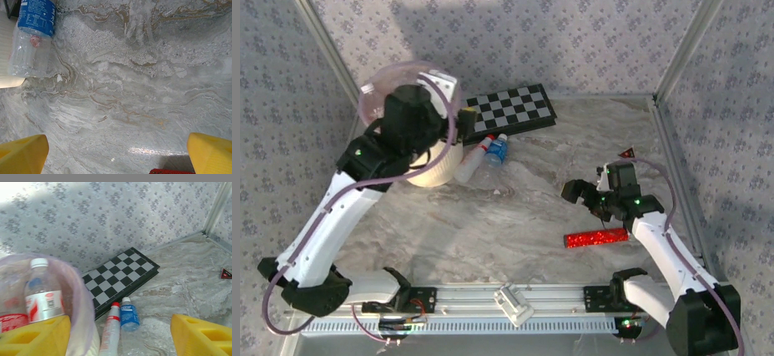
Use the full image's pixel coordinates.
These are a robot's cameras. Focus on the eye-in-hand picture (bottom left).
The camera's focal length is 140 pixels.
Ignoring sideways offset, the pink liner at (77, 291) is ahead of the fingertips along the approach axis by one hundred forty-one millimetres.
The Euclidean distance from the gripper fingertips to the red label at (13, 322) is two hundred forty-five millimetres.
The left-right offset of the pink liner at (77, 291) with respect to the end effector is seventy-four millimetres left.
